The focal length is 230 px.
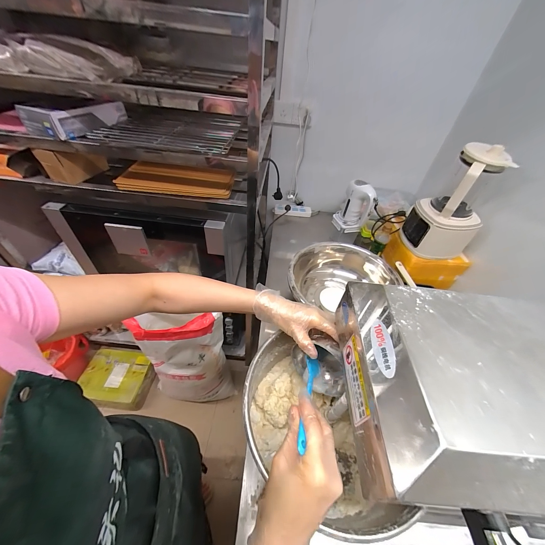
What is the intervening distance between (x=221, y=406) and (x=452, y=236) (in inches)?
53.30

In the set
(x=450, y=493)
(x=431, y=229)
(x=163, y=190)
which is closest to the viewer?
(x=450, y=493)

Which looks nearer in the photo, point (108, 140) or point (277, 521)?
point (277, 521)

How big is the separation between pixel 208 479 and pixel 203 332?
74.3cm

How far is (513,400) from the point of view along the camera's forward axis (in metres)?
0.207

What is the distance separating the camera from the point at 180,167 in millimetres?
770

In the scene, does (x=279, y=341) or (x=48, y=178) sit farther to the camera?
(x=48, y=178)

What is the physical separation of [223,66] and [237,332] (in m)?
1.326

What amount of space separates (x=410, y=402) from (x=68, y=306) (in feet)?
1.239

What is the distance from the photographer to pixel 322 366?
436 mm

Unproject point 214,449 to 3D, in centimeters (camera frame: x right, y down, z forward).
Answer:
(-28.0, 86.3, 113.1)

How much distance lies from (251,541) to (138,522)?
24.2 cm

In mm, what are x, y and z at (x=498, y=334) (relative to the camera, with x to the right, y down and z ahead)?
(248, 68, 255)

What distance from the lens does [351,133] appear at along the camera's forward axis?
1350mm

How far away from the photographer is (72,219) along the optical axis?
778 mm

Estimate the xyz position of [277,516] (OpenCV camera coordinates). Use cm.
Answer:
(0.5, 23.3, 22.1)

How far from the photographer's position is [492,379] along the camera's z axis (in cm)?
21.9

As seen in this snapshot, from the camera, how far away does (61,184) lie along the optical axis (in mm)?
706

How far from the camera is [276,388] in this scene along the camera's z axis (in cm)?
47.5

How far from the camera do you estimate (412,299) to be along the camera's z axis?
0.283 metres

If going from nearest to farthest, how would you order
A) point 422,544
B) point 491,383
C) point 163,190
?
point 491,383
point 422,544
point 163,190

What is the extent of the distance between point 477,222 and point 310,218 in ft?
2.369

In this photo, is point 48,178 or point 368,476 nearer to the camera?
point 368,476
